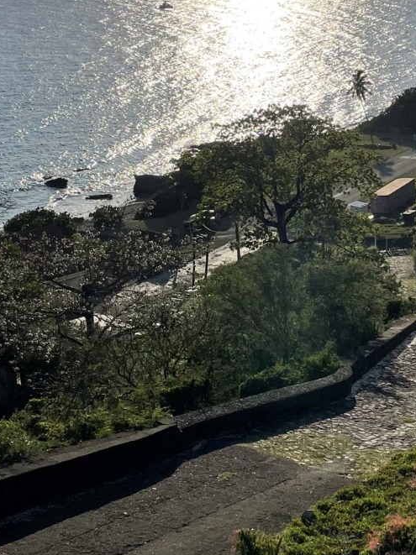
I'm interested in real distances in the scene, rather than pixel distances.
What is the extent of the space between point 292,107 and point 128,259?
30.3 ft

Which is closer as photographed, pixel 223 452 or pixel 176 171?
pixel 223 452

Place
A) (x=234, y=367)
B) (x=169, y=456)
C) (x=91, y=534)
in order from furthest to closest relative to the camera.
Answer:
(x=234, y=367) → (x=169, y=456) → (x=91, y=534)

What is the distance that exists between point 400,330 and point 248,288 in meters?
3.53

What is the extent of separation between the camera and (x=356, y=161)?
2979 centimetres

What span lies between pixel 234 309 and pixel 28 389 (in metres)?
4.17

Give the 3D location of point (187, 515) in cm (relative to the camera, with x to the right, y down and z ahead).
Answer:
(-21, 263, 1043)

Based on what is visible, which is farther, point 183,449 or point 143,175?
point 143,175

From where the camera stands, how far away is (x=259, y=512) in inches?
415

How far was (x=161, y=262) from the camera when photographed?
2590 cm

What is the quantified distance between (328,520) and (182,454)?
2909 mm

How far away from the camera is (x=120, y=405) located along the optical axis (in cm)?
1362

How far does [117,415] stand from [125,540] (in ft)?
9.55

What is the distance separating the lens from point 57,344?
18115mm

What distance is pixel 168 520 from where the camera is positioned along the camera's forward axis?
33.8ft

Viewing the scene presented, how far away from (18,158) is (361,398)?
6325cm

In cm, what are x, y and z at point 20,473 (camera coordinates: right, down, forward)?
(-204, 213, 1038)

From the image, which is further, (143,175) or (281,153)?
(143,175)

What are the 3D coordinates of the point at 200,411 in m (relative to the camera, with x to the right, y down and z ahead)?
(-0.09, 1.93, 13.40)

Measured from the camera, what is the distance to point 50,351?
693 inches

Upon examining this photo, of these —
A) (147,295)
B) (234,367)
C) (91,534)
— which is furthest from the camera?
(147,295)

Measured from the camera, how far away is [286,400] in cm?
1432

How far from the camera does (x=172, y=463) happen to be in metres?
12.0
